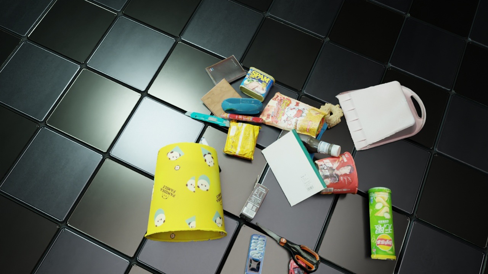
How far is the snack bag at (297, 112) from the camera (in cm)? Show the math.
Edges: (265, 106), (321, 129)
True size ≈ 20.4 cm
Apparent size = √((321 − 265)² + (129 − 106)²) = 61 px
Focal length ≈ 350 px
Depth = focal length × true size / apparent size = 350 × 20.4 / 61 = 117.0 cm
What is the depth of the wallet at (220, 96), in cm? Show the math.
Edges: (208, 109), (232, 87)
True size ≈ 11.3 cm
Apparent size = √((232 − 208)² + (109 − 87)²) = 33 px
Depth = focal length × true size / apparent size = 350 × 11.3 / 33 = 119.8 cm
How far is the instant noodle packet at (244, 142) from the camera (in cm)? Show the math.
Edges: (245, 123), (237, 157)
True size ≈ 11.8 cm
Apparent size = √((245 − 237)² + (157 − 123)²) = 35 px
Depth = focal length × true size / apparent size = 350 × 11.8 / 35 = 118.0 cm
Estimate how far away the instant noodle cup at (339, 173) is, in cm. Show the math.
Edges: (319, 172), (357, 172)
True size ≈ 12.0 cm
Apparent size = 357 − 319 = 38 px
Depth = focal length × true size / apparent size = 350 × 12.0 / 38 = 110.5 cm
